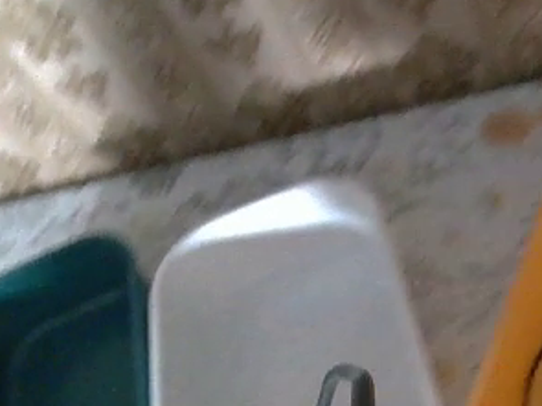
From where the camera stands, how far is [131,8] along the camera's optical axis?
55.3cm

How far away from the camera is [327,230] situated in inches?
20.29

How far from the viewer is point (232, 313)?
1.736 ft

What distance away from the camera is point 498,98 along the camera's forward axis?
547mm

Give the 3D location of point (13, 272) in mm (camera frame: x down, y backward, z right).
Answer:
(53, -560, -191)

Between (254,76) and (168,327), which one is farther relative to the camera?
(254,76)

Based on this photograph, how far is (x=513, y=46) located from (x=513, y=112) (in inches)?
2.07

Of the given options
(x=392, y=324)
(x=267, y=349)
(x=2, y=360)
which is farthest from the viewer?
(x=2, y=360)

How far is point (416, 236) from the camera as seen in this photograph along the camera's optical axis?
50.4cm

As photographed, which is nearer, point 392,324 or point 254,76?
point 392,324

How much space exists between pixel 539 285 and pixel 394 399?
11.5 cm

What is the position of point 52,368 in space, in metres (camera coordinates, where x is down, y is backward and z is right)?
(0.128, -0.571, -0.167)

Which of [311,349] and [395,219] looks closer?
[311,349]

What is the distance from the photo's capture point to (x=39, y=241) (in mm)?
677

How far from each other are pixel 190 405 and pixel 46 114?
0.314 meters

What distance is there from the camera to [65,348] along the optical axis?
0.577 m

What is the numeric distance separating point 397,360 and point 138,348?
0.165m

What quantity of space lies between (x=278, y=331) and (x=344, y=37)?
0.748 ft

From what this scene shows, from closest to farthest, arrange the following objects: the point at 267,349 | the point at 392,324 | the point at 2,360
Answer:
1. the point at 392,324
2. the point at 267,349
3. the point at 2,360

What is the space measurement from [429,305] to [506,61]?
0.215m

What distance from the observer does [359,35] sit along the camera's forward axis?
54.8 cm

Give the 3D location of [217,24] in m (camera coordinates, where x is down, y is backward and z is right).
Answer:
(-0.135, -0.556, -0.039)

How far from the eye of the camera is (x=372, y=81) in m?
0.582
